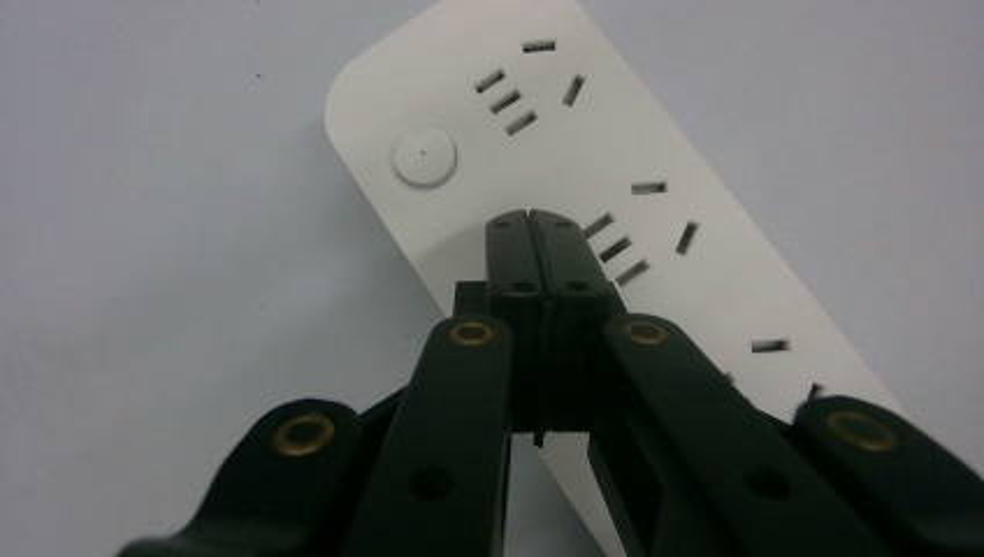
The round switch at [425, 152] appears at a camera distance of 0.11 m.
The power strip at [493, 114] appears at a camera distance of 0.12 m.
